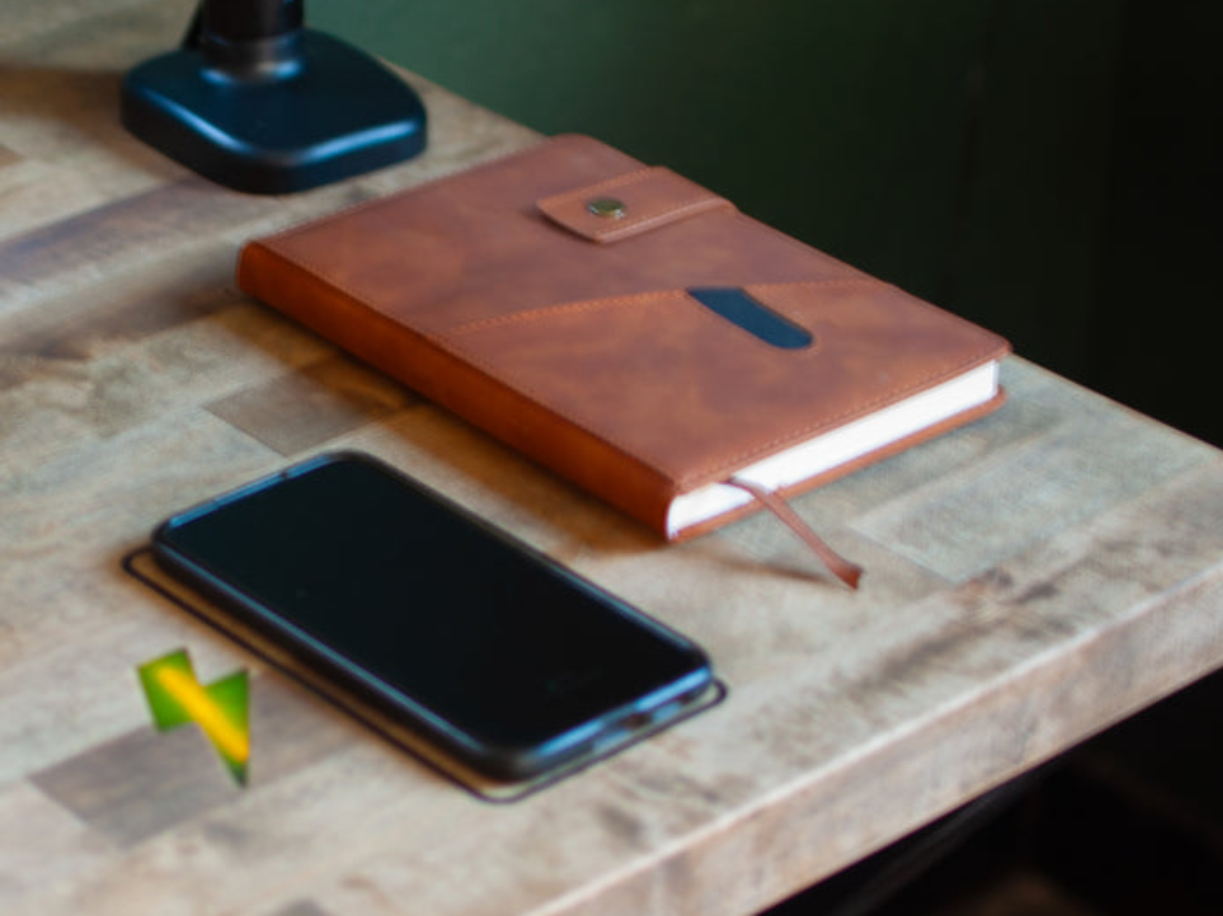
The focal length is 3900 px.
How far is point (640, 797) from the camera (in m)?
1.07
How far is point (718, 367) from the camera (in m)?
1.20
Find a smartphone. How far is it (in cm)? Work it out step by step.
Location: (430, 620)
Endpoints: (171, 518), (681, 717)
Span in the image = √((681 − 171)² + (717 − 518)²) = 547 px
Actual span ≈ 15.7 cm
Depth = focal length × actual span ÷ span in the image = 3900 × 15.7 ÷ 547 = 111.9 cm
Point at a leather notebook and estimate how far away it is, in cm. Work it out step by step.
Location: (630, 328)
Endpoints: (254, 243), (996, 404)
Span in the image = √((996 − 254)² + (404 − 243)²) = 759 px
Actual span ≈ 23.8 cm
Depth = focal length × actual span ÷ span in the image = 3900 × 23.8 ÷ 759 = 122.3 cm
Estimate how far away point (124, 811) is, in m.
1.06
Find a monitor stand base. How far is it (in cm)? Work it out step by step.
Location: (275, 113)
Endpoints: (124, 110), (423, 118)
Span in the image = √((423 − 124)² + (118 − 110)²) = 299 px
Actual span ≈ 10.5 cm
Depth = focal length × actual span ÷ span in the image = 3900 × 10.5 ÷ 299 = 137.0 cm
